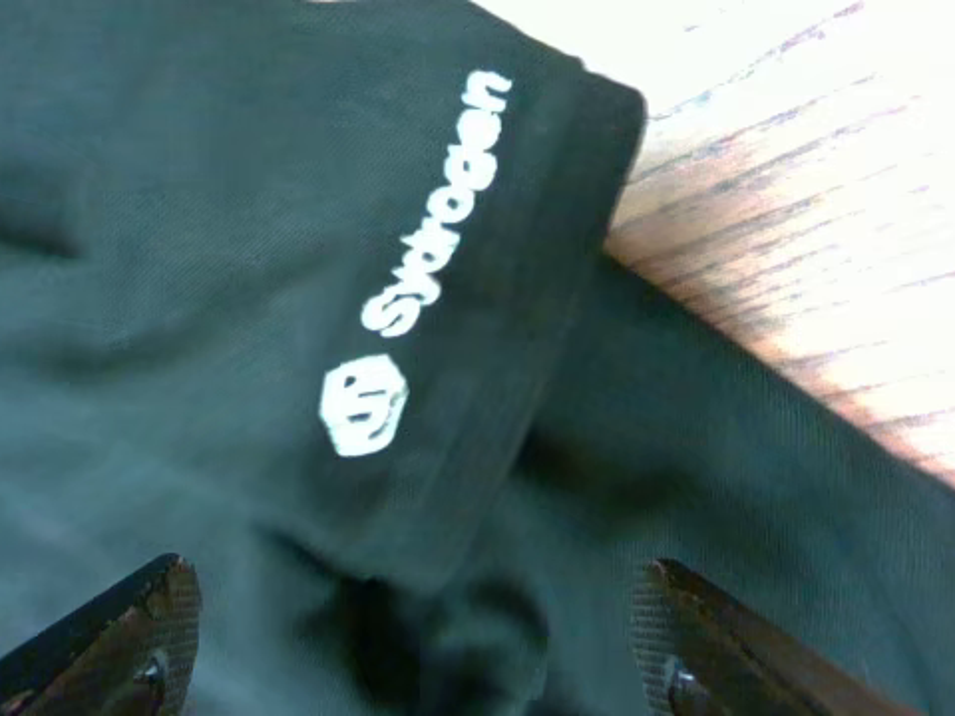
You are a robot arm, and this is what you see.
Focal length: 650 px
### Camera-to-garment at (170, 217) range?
150 millimeters

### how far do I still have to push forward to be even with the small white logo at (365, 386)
57 millimeters

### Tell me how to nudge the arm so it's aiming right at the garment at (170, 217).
Left by 57 millimeters, up by 38 millimeters

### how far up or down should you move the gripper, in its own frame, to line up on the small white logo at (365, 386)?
Up by 4 millimeters

